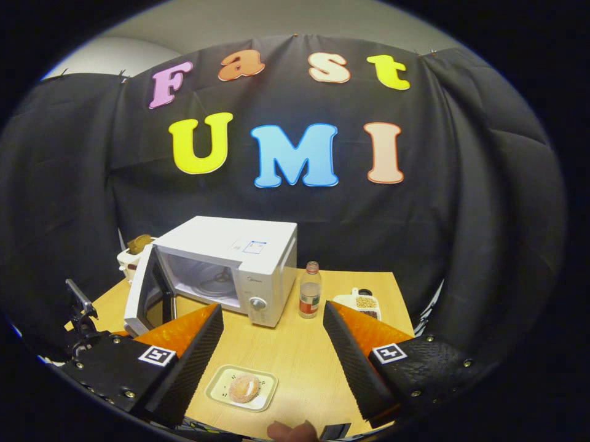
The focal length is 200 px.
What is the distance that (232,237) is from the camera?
54.4cm

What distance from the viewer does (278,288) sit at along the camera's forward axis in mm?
458

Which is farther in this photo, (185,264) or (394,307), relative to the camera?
(185,264)

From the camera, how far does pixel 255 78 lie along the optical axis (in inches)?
25.05

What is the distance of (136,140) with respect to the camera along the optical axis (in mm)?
704

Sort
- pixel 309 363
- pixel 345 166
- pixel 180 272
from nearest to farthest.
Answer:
1. pixel 309 363
2. pixel 180 272
3. pixel 345 166

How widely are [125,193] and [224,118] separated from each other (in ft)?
2.25

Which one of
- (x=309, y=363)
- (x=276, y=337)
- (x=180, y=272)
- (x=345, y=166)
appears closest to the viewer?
(x=309, y=363)

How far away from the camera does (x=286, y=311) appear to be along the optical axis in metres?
0.55

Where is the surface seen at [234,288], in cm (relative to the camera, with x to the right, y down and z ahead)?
(-19.0, 24.9, 57.8)

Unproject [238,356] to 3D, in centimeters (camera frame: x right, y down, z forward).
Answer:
(-13.0, 39.2, 37.2)

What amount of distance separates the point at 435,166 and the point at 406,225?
32.0cm

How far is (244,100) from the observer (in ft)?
2.20

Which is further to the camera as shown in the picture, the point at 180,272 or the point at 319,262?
the point at 319,262

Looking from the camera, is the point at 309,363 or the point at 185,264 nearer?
the point at 309,363

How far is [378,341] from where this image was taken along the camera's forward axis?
3.35 inches

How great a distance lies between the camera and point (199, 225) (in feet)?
2.07

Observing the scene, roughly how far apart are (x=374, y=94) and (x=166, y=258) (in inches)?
42.11

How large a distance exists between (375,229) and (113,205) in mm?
1302

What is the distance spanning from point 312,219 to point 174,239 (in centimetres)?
51.9

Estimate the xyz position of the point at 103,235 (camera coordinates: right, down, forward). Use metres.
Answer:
(-1.034, 0.083, 0.689)

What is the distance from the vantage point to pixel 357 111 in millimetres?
650

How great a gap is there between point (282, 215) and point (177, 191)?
52.2 cm
